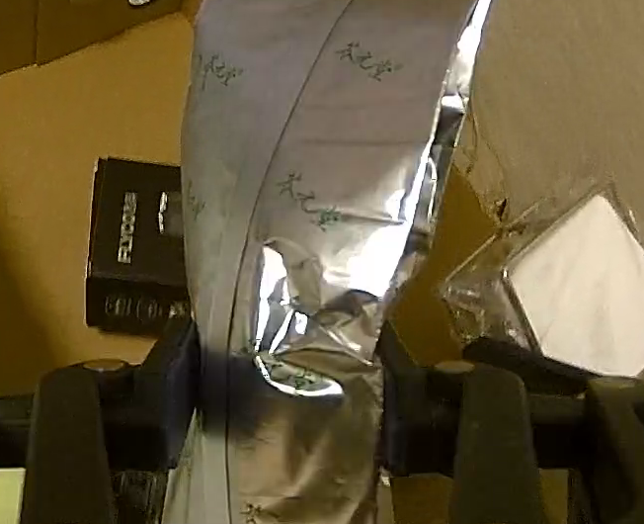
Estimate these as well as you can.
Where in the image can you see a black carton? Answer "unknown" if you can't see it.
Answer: (138, 253)
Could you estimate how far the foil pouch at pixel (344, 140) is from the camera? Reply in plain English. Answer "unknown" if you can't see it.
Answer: The camera is 13.0cm from the foil pouch at pixel (344, 140).
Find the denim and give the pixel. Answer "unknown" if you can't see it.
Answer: unknown
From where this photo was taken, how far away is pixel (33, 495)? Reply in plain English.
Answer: About 7.0cm.
